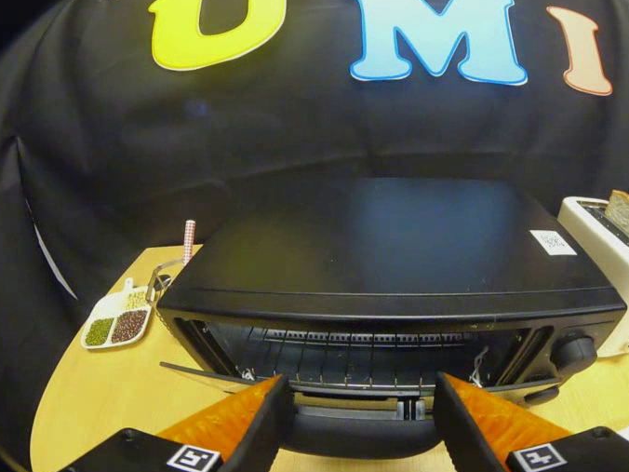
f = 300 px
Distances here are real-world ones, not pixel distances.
From point (311, 273) to point (265, 391) it is 0.09 m.
Point (390, 311) sits 0.14 m from the camera.
In this image, the depth of point (202, 355) is roughly 0.21 m.
Point (202, 355) and point (604, 168) are 0.91 m apart.
The depth of point (524, 304) is 0.13 m.
In this image, the depth of point (311, 273) is roughly 0.18 m.
